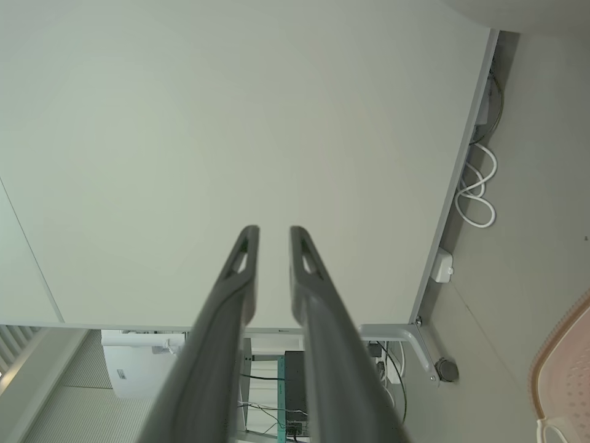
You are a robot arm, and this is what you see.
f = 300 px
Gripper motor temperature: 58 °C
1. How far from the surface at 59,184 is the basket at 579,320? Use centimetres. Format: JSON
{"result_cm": 103.0}
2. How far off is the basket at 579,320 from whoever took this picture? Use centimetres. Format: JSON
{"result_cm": 37.1}
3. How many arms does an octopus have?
An octopus has eight arms.
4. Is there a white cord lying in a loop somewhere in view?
Yes, on the right side.
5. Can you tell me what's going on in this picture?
Two grey gripper fingers point toward a large, plain white panel with a metal edge, with cables, some equipment and a pink perforated object around it.
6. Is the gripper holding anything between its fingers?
No, it's empty.
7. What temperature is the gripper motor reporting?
The gripper motor is reporting 58 °C.
